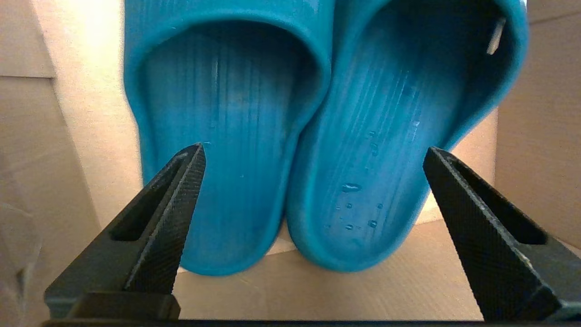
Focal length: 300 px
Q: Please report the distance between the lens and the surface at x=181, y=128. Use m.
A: 0.203 m
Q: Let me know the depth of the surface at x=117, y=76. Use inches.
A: 8.1 in
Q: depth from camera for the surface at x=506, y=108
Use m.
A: 0.271 m
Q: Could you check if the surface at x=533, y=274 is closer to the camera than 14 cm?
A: yes
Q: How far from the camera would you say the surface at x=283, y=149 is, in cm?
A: 22.1 cm
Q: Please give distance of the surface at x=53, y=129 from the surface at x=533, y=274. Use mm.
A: 258 mm
